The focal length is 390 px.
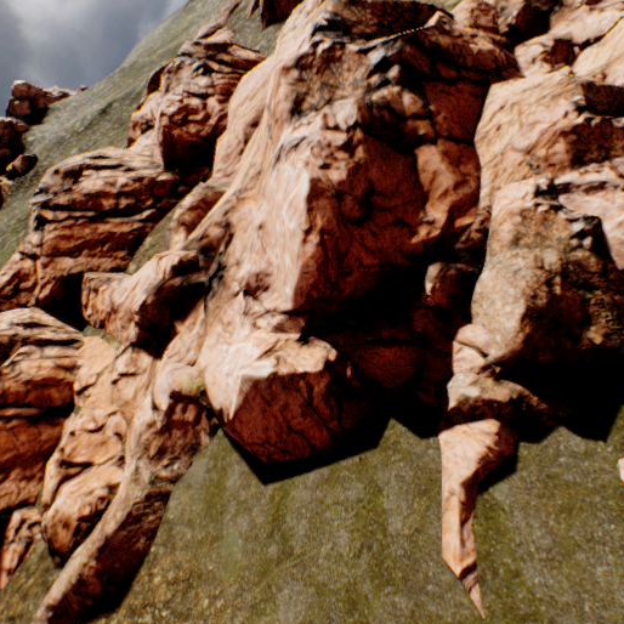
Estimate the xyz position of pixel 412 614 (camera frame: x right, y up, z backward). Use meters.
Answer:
(2.35, -7.00, -9.39)

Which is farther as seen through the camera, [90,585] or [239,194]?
[239,194]

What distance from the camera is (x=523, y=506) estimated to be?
9.06 metres

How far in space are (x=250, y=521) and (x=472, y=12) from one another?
22.0 meters

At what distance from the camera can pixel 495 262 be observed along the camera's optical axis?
10.8 metres

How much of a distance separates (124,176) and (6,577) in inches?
1022

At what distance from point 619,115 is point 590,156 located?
85.5 inches

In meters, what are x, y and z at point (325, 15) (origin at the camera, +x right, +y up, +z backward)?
(0.59, 12.17, -15.16)

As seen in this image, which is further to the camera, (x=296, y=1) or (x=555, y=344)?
(x=296, y=1)

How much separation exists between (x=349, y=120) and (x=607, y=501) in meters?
12.6

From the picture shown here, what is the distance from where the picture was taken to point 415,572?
9.72 metres

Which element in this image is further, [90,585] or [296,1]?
[296,1]

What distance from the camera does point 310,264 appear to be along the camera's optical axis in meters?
11.5

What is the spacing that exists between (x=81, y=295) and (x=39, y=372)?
22.8ft

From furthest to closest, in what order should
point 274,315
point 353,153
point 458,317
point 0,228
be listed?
1. point 0,228
2. point 274,315
3. point 353,153
4. point 458,317

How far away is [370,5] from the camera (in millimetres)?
15681

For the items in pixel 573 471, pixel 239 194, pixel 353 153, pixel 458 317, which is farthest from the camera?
pixel 239 194

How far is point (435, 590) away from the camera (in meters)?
9.33

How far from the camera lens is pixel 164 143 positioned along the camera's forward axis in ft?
98.8

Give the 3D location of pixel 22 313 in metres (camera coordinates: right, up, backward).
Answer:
(-20.17, 0.00, -27.96)

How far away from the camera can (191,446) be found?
52.6ft

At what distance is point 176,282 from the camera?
776 inches

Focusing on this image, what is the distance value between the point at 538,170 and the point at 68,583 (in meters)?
21.0
